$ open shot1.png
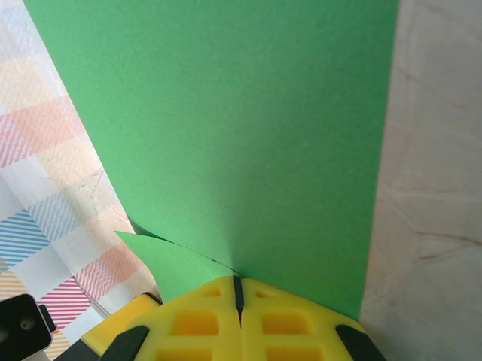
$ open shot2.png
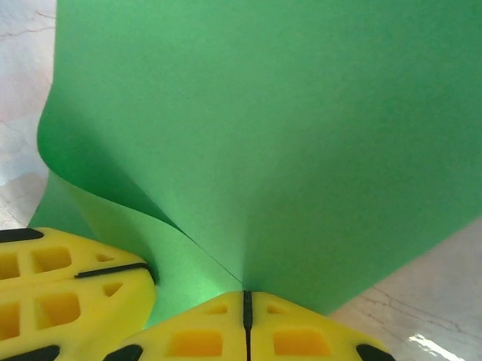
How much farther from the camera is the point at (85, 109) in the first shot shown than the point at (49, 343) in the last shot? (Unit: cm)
3.0 centimetres

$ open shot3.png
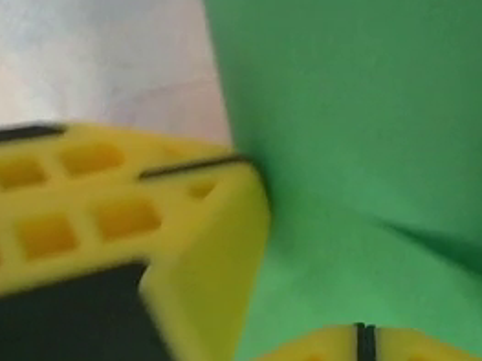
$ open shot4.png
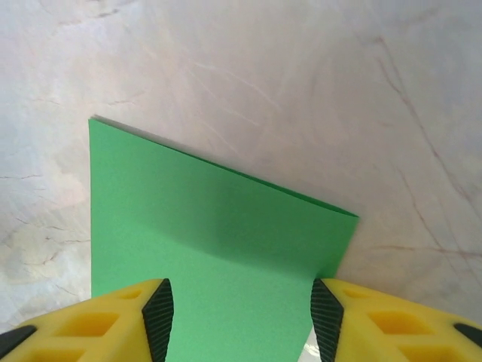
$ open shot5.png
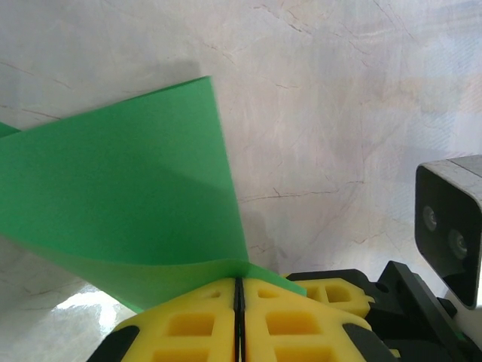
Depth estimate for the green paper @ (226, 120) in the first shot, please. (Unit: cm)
6.0 centimetres

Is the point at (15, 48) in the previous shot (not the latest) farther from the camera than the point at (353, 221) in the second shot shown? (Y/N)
Y

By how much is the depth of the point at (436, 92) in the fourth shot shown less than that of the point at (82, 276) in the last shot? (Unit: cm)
2.6 centimetres

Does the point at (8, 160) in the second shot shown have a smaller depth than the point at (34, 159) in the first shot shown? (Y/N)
Y

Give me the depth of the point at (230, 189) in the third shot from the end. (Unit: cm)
12.9 centimetres

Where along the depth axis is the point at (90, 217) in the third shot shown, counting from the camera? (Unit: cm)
12.0 centimetres

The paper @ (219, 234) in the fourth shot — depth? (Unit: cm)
10.2 centimetres

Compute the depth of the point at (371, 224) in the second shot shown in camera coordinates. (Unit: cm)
6.4 centimetres

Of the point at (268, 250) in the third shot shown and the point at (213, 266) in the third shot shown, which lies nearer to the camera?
The point at (213, 266) in the third shot shown

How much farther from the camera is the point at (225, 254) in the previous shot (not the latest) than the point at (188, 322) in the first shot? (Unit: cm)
3.2 centimetres

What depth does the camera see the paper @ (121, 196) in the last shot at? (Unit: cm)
9.0 centimetres

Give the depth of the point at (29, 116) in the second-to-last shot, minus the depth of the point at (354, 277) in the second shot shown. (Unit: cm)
5.2 centimetres

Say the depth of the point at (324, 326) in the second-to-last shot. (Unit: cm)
8.1 centimetres

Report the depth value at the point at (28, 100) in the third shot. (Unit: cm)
23.0 centimetres

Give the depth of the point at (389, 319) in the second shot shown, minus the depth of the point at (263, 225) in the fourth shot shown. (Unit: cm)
-2.2 centimetres

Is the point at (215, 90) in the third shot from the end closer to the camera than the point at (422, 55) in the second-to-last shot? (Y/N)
N

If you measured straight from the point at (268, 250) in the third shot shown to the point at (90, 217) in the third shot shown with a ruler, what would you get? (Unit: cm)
4.4 centimetres

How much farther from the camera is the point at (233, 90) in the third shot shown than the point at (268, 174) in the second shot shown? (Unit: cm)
6.8 centimetres

